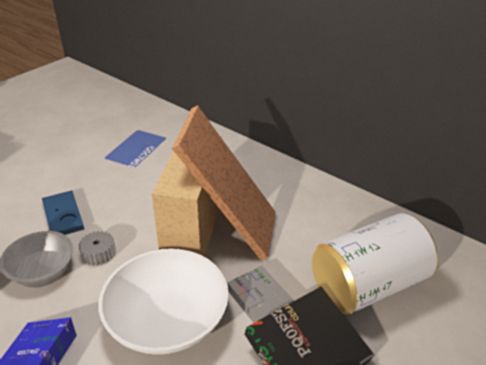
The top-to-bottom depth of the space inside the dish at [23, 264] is 18 mm.
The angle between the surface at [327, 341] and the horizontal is 13°.
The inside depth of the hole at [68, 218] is 4 mm.
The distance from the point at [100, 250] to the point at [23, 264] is 87 mm.
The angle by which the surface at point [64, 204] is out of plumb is 90°.
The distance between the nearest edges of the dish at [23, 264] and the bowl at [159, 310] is 60 mm.
